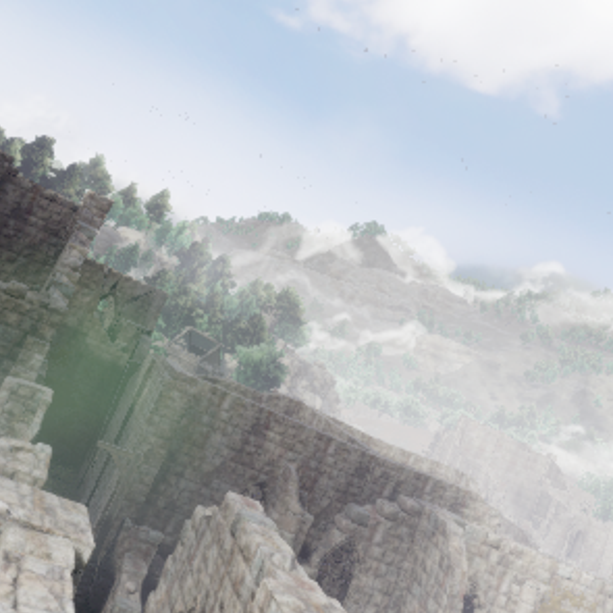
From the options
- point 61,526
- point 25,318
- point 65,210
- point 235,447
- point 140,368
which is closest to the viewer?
point 61,526

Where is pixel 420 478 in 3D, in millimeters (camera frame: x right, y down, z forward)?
(4951, 7186, 31058)

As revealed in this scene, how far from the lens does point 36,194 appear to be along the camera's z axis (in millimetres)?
30702

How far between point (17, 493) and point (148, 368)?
2273 cm

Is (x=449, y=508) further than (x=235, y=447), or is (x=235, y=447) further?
(x=449, y=508)

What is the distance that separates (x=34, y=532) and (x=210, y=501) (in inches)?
810

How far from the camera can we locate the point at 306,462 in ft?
95.9

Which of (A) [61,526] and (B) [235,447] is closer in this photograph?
(A) [61,526]

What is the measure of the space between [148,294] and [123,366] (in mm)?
7072

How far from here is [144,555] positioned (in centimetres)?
2346

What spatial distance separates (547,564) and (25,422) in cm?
2078

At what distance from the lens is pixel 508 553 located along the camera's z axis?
2784 centimetres

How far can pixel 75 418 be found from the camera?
39.3m

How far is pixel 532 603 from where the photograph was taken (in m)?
27.6

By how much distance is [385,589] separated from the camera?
26.4 m

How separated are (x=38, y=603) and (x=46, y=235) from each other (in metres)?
27.0

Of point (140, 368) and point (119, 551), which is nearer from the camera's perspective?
point (119, 551)

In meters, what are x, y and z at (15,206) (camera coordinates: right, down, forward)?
(-13.65, -4.84, 30.45)

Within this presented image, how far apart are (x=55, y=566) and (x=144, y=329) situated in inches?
1313

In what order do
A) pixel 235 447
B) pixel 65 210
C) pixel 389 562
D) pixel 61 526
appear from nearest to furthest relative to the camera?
pixel 61 526
pixel 389 562
pixel 235 447
pixel 65 210

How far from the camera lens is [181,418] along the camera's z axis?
27.1 metres

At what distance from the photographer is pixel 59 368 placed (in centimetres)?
3879

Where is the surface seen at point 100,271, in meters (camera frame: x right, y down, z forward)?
(-12.15, -2.37, 39.04)
